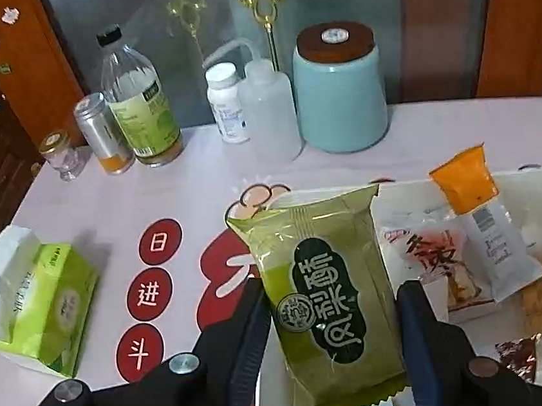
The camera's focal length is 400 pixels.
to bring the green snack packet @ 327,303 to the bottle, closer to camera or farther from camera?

Farther.

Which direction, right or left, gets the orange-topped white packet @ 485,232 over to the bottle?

Left.

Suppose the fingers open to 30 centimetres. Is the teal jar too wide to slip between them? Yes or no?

No.

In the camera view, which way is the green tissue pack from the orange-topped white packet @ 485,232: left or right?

Left.

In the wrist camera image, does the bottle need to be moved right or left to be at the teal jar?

Right.

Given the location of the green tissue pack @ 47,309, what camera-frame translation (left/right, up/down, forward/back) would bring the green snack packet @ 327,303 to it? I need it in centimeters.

26.8 centimetres to the left, 8.1 centimetres down, 18.8 centimetres forward.

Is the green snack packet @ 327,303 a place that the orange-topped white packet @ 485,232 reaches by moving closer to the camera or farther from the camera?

Closer.

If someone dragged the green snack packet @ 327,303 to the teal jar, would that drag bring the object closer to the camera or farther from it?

Farther.

